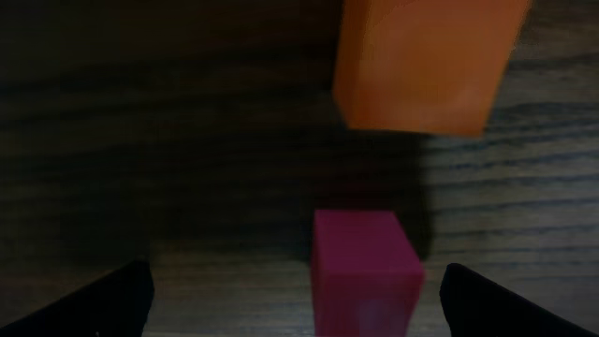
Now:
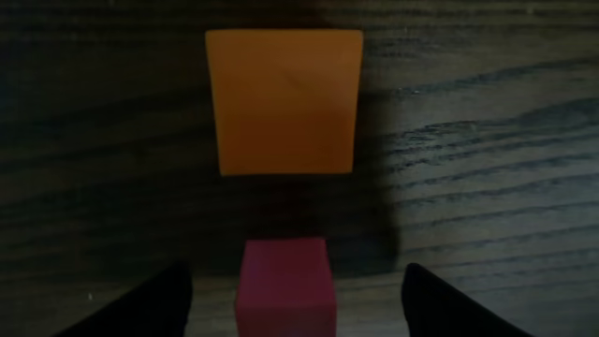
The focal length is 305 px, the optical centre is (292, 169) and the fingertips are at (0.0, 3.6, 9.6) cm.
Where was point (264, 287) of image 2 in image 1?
[345, 256]
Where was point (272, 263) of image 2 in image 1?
[346, 233]
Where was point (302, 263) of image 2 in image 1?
[376, 235]
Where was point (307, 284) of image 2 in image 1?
[387, 255]
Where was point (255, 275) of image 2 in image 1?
[332, 244]
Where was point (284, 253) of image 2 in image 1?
[355, 224]
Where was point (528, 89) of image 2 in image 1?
out of view
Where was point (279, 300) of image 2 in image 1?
[364, 270]
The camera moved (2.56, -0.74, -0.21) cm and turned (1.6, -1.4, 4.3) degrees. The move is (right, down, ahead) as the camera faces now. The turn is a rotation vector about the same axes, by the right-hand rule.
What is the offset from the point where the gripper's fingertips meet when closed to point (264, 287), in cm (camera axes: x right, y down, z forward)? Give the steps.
Match in image 1: (345, 256)
Lens distortion: small
With the camera's turn undone = (345, 256) rotated by (-1.6, 1.4, -4.3) degrees = (360, 261)
Shift in x = 360 - 264 = 96 px
Pixels from centre = 360 - 292 = 68 px
Depth = (focal length * move right - pixels from centre * move ahead) / shift = (305 * 2.56 - 68 * (-0.21)) / 96 = (780.8 - (-14.28)) / 96 = 795.08 / 96 = 8.3 cm
Right of the camera = (x - centre x) * depth / focal length = (264 - 292) * 8.3 / 305 = -0.8 cm
Down from the camera = (y - centre y) * depth / focal length = (287 - 169) * 8.3 / 305 = 3.2 cm
Offset = (right, down, depth) - fingertips = (-0.8, 3.2, 8.3) - (0.0, 3.6, 9.6) = (-0.8, -0.4, -1.3) cm
Between the fingers? yes
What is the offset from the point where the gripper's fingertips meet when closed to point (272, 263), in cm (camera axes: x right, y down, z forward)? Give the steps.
Match in image 1: (346, 233)
Lens distortion: small
With the camera's turn undone = (346, 233) rotated by (-1.6, 1.4, -4.3) degrees = (359, 238)
Shift in x = 359 - 272 = 87 px
Pixels from centre = 359 - 292 = 67 px
Depth = (focal length * move right - pixels from centre * move ahead) / shift = (305 * 2.56 - 67 * (-0.21)) / 87 = (780.8 - (-14.07)) / 87 = 794.87 / 87 = 9.1 cm
Right of the camera = (x - centre x) * depth / focal length = (272 - 292) * 9.1 / 305 = -0.6 cm
Down from the camera = (y - centre y) * depth / focal length = (263 - 169) * 9.1 / 305 = 2.8 cm
Offset = (right, down, depth) - fingertips = (-0.6, 2.8, 9.1) - (0.0, 3.6, 9.6) = (-0.6, -0.8, -0.5) cm
Between the fingers? yes
